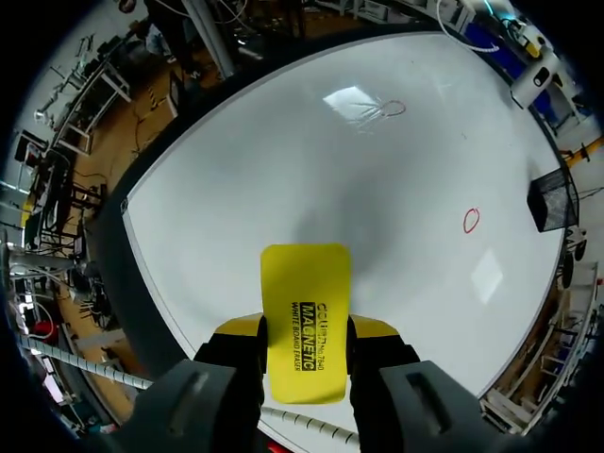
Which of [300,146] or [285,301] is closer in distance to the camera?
[285,301]

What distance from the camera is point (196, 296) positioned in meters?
0.18

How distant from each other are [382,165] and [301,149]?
8.5cm

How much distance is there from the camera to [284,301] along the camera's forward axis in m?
0.09

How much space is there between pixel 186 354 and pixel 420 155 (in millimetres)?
357

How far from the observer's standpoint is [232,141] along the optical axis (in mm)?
201

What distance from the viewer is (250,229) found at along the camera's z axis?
185 mm

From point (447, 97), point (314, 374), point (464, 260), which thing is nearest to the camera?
point (314, 374)

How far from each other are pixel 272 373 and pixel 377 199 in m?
0.17

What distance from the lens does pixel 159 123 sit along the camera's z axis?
1.11 m

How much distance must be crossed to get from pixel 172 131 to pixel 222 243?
197 mm

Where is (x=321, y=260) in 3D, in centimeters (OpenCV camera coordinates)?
(0.7, 1.5, 9.7)

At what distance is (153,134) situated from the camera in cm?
113.3

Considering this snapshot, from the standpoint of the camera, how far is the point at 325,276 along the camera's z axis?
0.10 m

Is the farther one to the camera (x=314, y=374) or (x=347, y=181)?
(x=347, y=181)

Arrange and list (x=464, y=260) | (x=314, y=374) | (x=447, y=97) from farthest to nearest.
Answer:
(x=447, y=97), (x=464, y=260), (x=314, y=374)

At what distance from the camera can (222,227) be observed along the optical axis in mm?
188

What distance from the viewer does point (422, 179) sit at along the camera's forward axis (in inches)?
7.11

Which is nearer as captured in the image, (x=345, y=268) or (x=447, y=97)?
(x=345, y=268)

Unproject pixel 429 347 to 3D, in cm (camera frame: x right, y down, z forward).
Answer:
(13.1, 12.5, 15.6)

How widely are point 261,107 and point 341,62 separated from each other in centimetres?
14.3

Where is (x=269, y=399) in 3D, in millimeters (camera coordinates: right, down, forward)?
(-40, 182, 154)

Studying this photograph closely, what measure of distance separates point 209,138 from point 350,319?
0.24 metres
